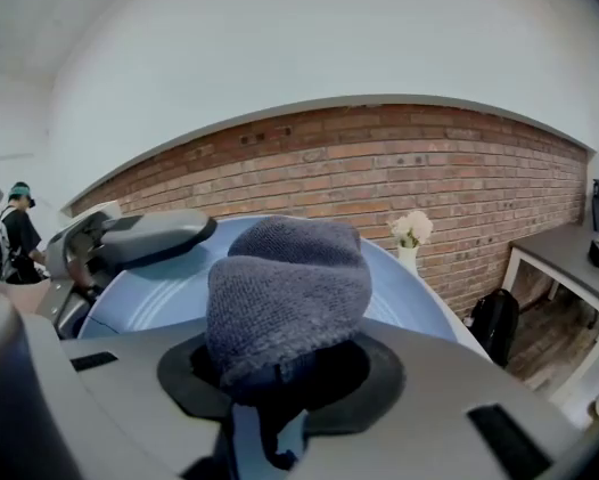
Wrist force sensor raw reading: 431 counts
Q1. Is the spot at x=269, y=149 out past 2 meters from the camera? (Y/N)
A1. N.

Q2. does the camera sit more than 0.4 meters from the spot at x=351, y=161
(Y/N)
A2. Y.

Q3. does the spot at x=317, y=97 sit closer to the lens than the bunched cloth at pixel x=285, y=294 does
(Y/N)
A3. N.

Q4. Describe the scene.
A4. A gripper holds a bunched greyish-purple cloth over a blue plate. Behind it are a brick wall with white above and a white flower in a vase. A person in dark clothes stands at the left, and a desk with a black bag beside it is on the right.

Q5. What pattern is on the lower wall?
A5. Rows of reddish bricks

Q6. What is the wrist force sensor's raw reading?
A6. 431 counts

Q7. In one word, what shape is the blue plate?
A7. Round

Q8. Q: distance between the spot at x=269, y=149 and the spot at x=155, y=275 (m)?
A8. Around 0.709 meters.

